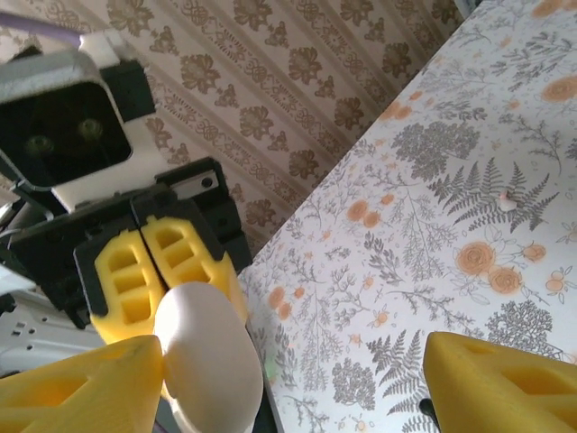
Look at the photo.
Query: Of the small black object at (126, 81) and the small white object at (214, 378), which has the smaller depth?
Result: small white object
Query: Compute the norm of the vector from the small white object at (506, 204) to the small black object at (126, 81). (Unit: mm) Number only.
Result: 400
